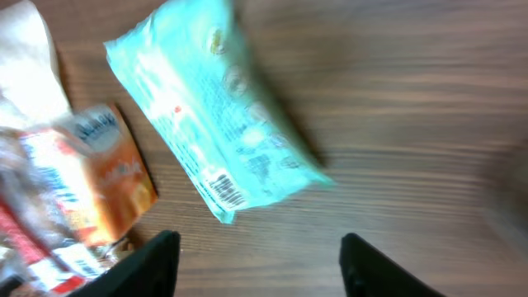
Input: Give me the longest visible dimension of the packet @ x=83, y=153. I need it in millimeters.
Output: 75 millimeters
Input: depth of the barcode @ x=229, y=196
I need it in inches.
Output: 6.0 inches
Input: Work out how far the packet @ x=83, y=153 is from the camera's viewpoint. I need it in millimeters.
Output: 144 millimeters
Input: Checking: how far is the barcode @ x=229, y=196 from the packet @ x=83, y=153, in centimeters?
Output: 8.3 centimeters
